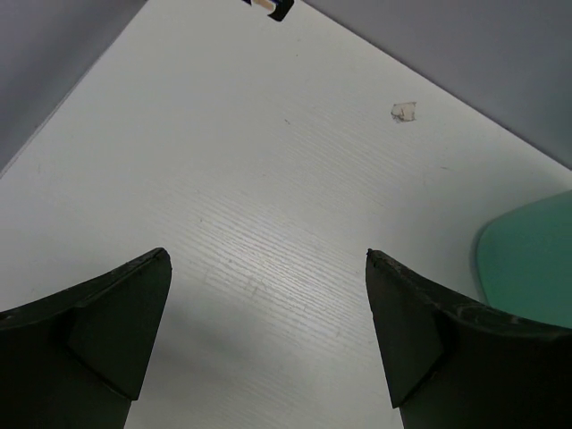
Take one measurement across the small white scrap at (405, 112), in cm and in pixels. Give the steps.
Physical size ≈ 2.4 cm
Edges: (391, 112), (414, 112)
Size in the image = 414 − 391 = 23 px
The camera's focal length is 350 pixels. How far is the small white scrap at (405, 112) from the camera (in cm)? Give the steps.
Depth = focal length × physical size ÷ size in the image = 350 × 2.4 ÷ 23 = 36.5 cm
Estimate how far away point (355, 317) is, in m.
0.303
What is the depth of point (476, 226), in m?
0.342
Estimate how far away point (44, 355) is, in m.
0.070
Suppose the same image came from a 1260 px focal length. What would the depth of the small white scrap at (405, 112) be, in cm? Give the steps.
Depth = focal length × physical size ÷ size in the image = 1260 × 2.4 ÷ 23 = 131.5 cm
